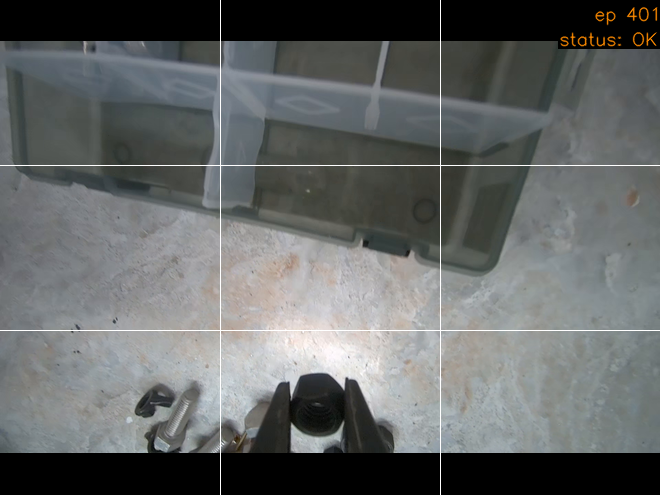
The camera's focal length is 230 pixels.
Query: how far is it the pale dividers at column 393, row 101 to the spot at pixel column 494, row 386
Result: 19.7 cm
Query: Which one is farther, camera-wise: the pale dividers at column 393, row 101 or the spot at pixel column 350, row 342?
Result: the spot at pixel column 350, row 342
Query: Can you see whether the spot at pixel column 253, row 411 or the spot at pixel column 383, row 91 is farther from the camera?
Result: the spot at pixel column 253, row 411
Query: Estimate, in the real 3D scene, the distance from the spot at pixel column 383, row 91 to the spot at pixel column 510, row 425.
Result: 23.4 cm
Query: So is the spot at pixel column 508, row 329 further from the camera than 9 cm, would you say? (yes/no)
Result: yes
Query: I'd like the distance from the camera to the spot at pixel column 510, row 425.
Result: 17.7 cm
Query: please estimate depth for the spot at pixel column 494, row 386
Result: 17.3 cm
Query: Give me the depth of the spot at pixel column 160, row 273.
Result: 20.6 cm
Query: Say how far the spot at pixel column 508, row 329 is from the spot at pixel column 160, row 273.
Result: 28.3 cm
